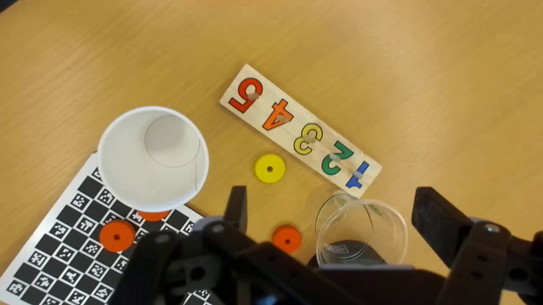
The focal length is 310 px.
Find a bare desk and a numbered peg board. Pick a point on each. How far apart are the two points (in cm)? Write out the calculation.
Bare desk: at (445, 105), depth ≈ 40.8 cm
Numbered peg board: at (300, 129), depth ≈ 37.1 cm
Difference across the image ≈ 19.6 cm
Depth difference = 40.8 − 37.1 = 3.7 cm
Distance = √(difference across the image² + depth difference²) = √(19.6² + 3.7²) = 19.9 cm
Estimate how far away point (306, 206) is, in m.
0.405
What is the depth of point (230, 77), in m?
0.358
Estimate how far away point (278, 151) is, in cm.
38.4
